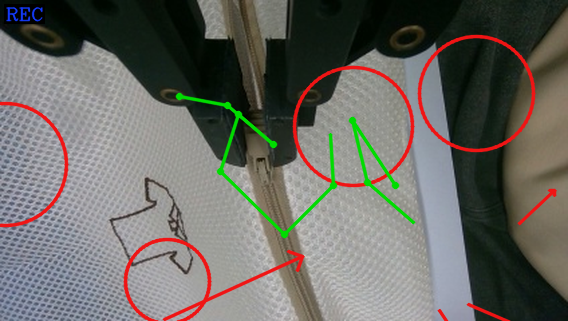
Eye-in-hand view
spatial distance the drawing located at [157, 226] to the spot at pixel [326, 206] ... 13.2 centimeters
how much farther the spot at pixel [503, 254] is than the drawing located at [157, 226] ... 7.4 centimeters
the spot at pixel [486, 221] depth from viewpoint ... 26.6 centimeters
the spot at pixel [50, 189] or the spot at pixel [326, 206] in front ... the spot at pixel [326, 206]
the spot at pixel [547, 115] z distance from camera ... 20.3 centimeters
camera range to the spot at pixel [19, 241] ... 18.2 centimeters
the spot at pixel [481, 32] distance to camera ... 18.4 centimeters
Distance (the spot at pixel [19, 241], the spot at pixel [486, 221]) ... 36.3 centimeters
